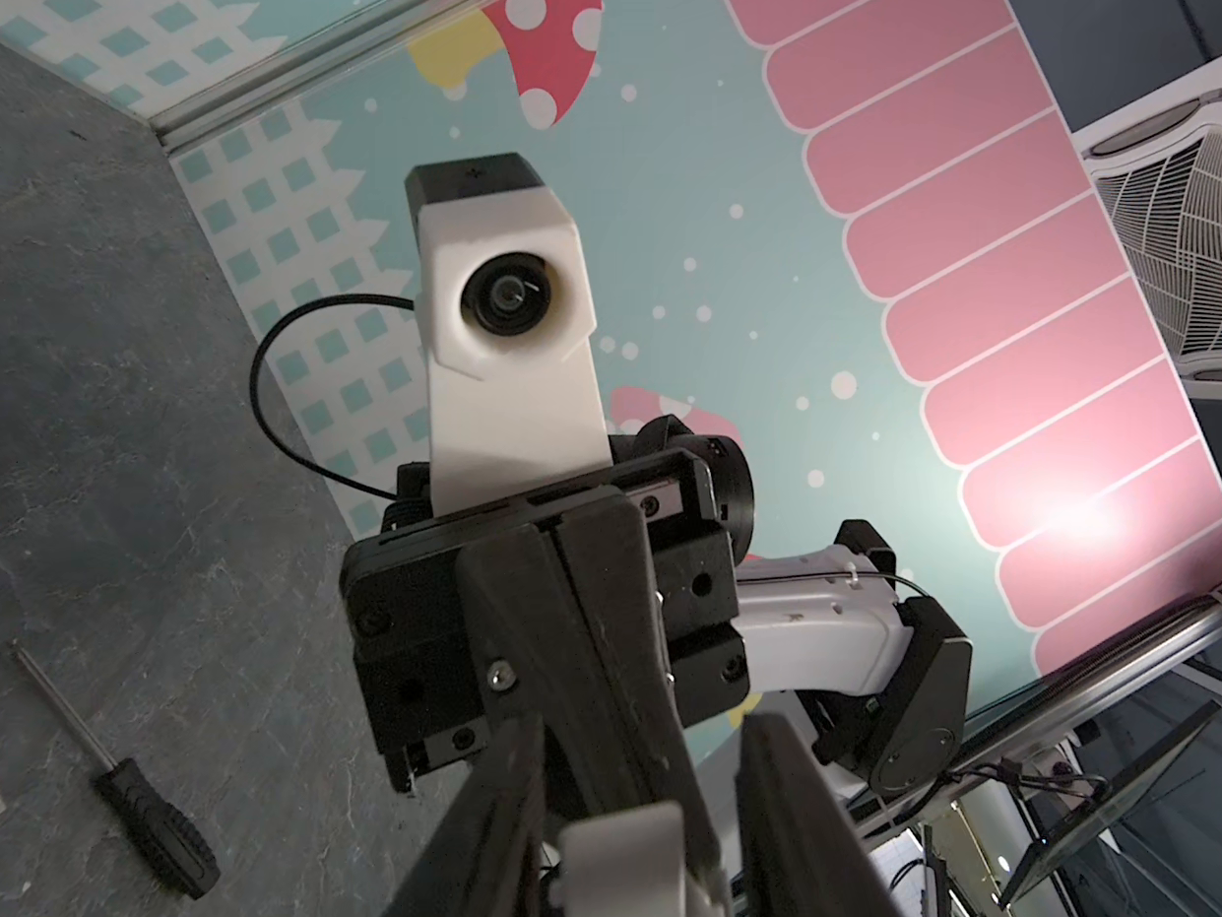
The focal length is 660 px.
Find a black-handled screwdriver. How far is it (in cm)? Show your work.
Location: (165, 834)
Edges: (16, 641), (207, 892)
Span in the image = sqrt((207 - 16)^2 + (892 - 641)^2) = 315 px
Actual span ≈ 14.4 cm
Depth = focal length * actual span / span in the image = 660 * 14.4 / 315 = 30.2 cm
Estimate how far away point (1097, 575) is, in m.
0.783
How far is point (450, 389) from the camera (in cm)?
15.6
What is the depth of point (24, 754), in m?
0.287
